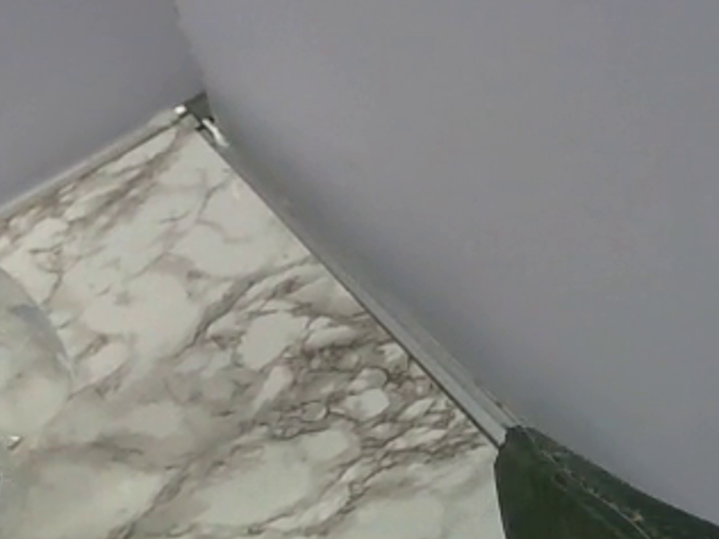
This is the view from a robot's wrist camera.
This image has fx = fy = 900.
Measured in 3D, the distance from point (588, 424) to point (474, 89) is 8.6 in.
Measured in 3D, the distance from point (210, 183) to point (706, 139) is 19.9 in.
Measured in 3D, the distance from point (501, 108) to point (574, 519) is 14.3 in.
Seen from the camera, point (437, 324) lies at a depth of 25.7 in.
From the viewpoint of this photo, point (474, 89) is 18.4 in away.
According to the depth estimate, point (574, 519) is 4.3 in from the camera.
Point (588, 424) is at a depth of 21.6 in.
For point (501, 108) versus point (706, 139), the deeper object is point (501, 108).
